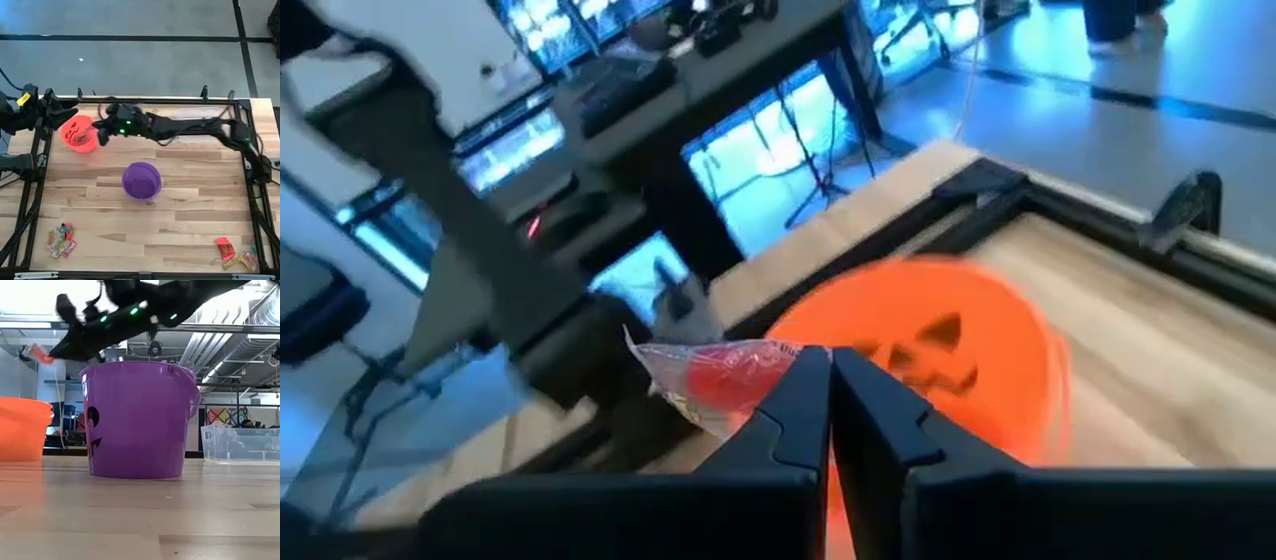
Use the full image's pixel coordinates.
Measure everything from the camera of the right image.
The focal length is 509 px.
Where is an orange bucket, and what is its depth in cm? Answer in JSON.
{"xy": [964, 350], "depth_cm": 29.4}
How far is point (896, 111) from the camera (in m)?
2.649
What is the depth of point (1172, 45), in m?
2.064
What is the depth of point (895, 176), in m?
0.569
